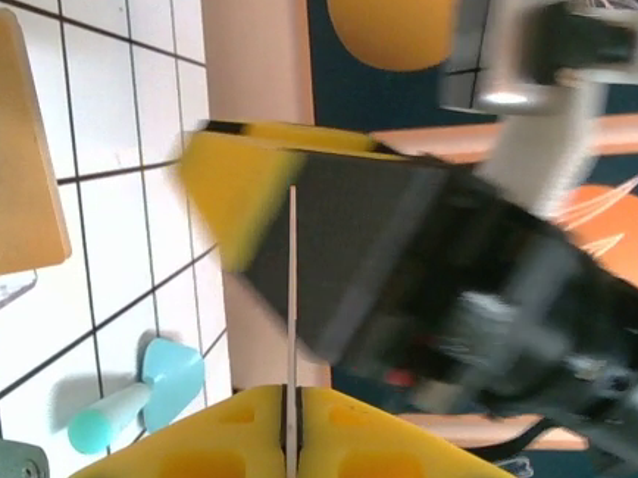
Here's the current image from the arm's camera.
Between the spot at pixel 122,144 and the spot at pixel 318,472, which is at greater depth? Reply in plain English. The spot at pixel 122,144 lies farther out.
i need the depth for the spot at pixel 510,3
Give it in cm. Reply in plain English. Around 17.1 cm.
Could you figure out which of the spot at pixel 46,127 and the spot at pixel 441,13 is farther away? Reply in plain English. The spot at pixel 441,13 is more distant.
